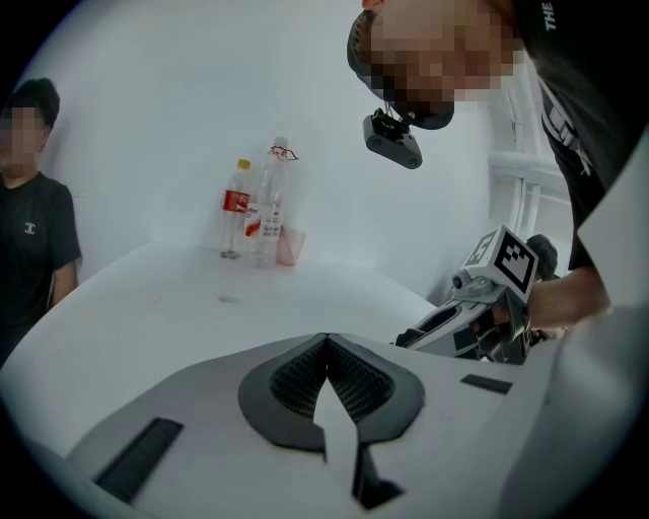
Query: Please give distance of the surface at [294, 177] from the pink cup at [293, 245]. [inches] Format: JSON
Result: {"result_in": 7.5}
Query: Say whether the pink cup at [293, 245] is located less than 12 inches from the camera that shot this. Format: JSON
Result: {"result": false}
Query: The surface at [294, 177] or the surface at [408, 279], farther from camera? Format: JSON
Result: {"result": "surface at [408, 279]"}
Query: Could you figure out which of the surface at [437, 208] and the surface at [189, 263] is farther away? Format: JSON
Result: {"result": "surface at [437, 208]"}
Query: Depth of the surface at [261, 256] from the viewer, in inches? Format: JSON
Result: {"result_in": 14.2}
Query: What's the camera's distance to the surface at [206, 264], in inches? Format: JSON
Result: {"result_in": 11.5}
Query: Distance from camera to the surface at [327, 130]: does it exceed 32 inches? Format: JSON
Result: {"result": false}
